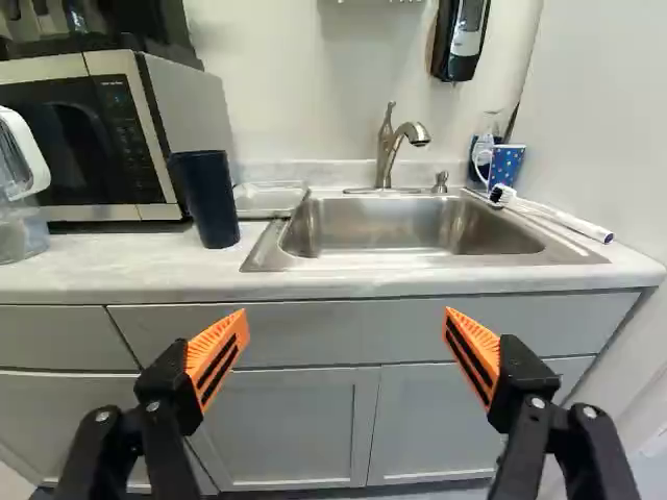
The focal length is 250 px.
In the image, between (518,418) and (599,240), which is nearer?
(518,418)

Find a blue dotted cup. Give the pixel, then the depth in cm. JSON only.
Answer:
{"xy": [504, 164], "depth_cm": 73.7}

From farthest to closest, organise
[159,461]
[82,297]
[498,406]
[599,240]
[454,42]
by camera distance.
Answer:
1. [454,42]
2. [599,240]
3. [82,297]
4. [498,406]
5. [159,461]

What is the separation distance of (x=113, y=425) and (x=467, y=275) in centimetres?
41.7

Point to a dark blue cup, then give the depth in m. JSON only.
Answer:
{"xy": [207, 201], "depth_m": 0.432}

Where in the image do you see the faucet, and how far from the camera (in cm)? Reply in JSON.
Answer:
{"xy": [388, 151], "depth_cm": 73.6}

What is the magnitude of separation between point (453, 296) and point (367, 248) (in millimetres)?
465

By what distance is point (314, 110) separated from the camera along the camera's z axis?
807 millimetres

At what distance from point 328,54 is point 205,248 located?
68.4 cm

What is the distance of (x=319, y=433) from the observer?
0.587 m

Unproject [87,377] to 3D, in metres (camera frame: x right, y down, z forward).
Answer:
(-0.503, 0.231, 0.475)

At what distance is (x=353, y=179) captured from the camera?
0.891 m

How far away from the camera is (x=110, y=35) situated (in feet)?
1.336

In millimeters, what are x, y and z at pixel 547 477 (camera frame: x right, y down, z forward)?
(538, 573, 632)

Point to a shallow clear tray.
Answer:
(268, 198)

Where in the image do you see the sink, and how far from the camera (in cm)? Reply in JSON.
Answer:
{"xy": [344, 261], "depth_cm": 42.8}

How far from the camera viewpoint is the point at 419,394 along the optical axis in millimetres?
523

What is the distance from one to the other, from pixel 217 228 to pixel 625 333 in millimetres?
791

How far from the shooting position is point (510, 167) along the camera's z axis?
73.6 centimetres

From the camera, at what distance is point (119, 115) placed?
425 millimetres

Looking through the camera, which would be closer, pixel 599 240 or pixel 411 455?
pixel 599 240

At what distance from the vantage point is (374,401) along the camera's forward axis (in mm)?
527

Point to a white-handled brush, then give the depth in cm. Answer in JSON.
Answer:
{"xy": [557, 216], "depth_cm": 57.5}
